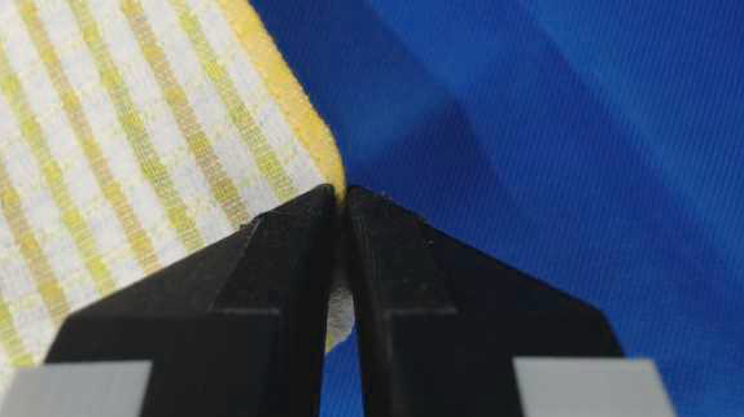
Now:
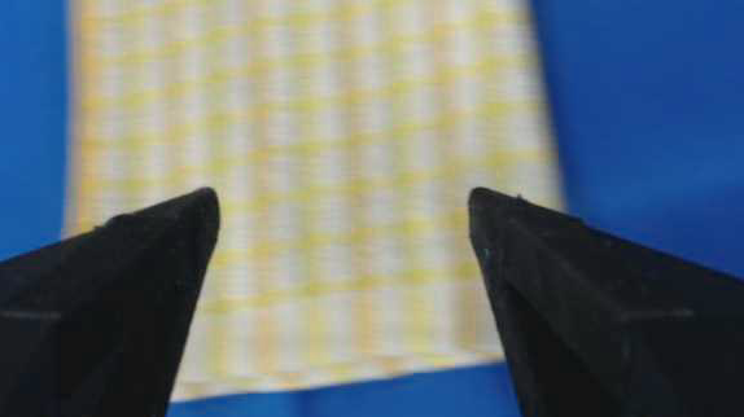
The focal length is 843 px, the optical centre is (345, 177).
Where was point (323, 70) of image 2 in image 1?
out of view
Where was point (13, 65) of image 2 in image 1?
out of view
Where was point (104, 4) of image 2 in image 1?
out of view
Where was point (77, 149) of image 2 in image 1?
out of view
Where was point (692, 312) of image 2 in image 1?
on the gripper
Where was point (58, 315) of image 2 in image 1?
on the gripper
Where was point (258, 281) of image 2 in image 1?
out of view
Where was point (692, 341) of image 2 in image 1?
on the gripper
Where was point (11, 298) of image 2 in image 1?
on the gripper
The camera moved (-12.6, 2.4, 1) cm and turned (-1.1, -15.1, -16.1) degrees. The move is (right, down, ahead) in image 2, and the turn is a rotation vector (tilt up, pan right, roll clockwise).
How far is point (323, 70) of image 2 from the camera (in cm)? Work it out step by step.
In image 1: out of view, so can't triangulate
Depth by eye ≈ 24.2 cm
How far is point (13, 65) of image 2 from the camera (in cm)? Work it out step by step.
In image 1: out of view, so can't triangulate
Depth by eye ≈ 27.0 cm
